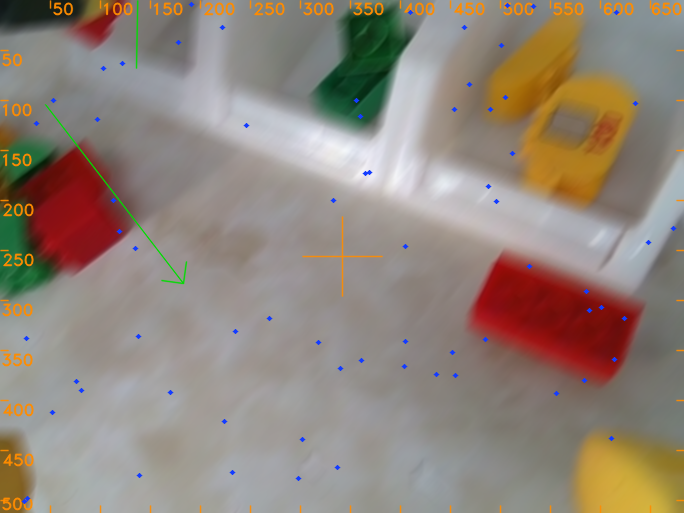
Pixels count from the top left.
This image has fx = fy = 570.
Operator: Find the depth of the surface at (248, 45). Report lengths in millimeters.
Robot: 314 mm
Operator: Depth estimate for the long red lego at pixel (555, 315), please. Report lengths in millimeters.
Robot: 260 mm
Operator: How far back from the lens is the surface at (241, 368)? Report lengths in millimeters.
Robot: 293 mm
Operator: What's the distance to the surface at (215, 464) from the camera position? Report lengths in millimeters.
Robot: 274 mm
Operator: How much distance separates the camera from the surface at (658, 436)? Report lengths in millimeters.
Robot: 252 mm
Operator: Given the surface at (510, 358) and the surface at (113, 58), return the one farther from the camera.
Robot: The surface at (113, 58)
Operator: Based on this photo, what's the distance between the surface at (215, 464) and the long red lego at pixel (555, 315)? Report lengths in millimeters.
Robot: 174 mm
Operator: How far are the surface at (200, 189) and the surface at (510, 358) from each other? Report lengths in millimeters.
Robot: 203 mm
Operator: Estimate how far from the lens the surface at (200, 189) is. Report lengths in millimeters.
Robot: 348 mm
